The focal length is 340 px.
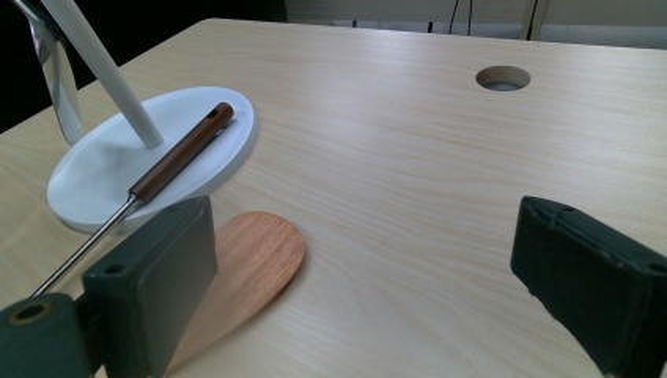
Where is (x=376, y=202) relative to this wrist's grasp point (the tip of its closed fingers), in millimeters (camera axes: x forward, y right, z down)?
(141, 24, 4)

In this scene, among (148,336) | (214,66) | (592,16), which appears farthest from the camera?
(592,16)

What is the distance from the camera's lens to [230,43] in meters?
0.526

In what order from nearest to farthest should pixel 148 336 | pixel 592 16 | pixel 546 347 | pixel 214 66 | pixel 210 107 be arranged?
pixel 148 336
pixel 546 347
pixel 210 107
pixel 214 66
pixel 592 16

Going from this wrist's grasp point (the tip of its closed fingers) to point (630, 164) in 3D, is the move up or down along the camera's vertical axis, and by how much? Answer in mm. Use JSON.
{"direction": "up", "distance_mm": 23}

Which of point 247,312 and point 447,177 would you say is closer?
point 247,312

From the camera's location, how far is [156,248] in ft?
0.222

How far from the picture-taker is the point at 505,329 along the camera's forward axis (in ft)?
0.582

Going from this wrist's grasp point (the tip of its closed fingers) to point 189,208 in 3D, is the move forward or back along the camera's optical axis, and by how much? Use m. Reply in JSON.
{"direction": "back", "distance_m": 0.028}

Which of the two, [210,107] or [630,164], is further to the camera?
[210,107]

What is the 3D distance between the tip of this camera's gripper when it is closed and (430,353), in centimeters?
11.0

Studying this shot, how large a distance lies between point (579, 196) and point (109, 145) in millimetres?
421

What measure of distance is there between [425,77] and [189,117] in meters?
0.254

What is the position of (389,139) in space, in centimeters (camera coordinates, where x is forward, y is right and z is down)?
(30.0, 4.9, -4.3)

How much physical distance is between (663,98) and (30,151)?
25.18 inches

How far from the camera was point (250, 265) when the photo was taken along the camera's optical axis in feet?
0.741

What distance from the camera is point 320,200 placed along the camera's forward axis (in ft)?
0.868

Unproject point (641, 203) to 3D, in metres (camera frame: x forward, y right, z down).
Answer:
(0.213, 0.194, 0.010)

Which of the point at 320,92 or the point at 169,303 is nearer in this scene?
the point at 169,303

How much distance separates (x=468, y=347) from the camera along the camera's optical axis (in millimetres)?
175

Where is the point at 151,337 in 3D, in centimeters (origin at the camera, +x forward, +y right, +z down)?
(6.3, -3.4, 2.8)

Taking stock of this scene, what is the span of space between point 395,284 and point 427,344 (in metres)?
0.038

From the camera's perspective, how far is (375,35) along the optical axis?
455mm

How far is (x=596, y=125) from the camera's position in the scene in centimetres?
26.8

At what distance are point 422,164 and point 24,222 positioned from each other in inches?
14.17

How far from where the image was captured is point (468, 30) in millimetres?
1310

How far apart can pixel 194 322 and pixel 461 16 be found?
142.4 cm
